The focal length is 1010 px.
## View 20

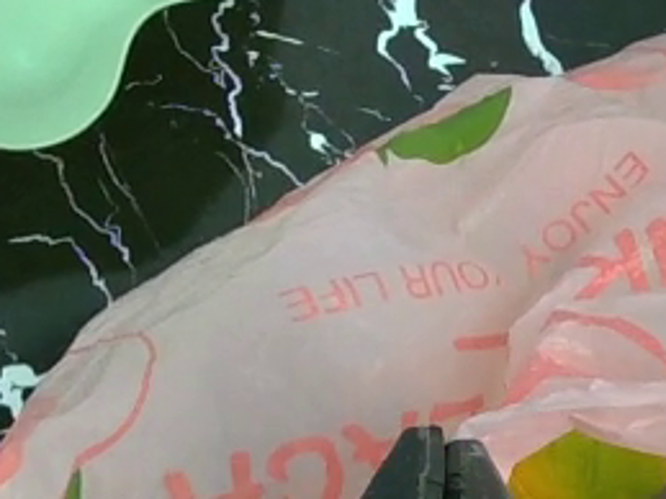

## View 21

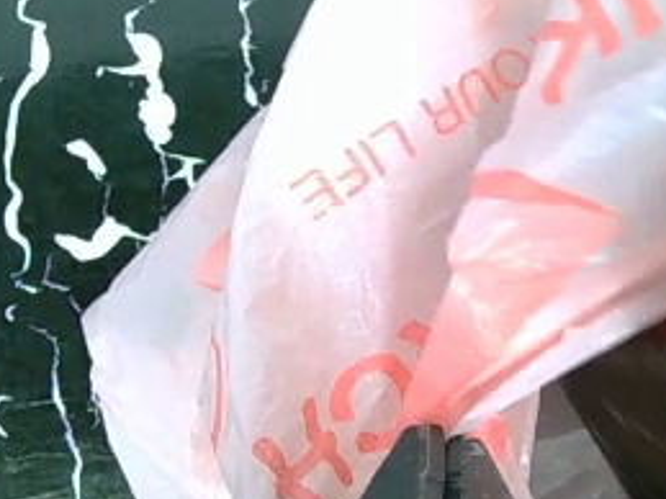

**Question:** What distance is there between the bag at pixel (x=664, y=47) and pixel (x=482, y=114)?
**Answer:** 33 mm.

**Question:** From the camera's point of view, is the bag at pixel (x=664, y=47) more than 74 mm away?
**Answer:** Yes.

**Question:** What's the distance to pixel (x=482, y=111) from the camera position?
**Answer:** 174 mm.

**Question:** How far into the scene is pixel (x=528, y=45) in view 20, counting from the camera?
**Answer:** 384 mm.

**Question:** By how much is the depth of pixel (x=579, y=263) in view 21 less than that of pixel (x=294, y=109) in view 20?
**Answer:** 228 mm.

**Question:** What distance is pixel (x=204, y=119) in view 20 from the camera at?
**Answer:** 379 mm.

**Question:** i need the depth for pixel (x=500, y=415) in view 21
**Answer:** 146 mm.

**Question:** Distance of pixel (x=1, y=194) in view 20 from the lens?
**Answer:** 372 mm.

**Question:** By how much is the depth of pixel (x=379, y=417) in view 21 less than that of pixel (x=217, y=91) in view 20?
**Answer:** 222 mm.

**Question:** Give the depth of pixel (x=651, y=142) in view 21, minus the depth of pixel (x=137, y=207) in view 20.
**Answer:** -216 mm.

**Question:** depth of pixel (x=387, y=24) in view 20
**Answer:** 389 mm.

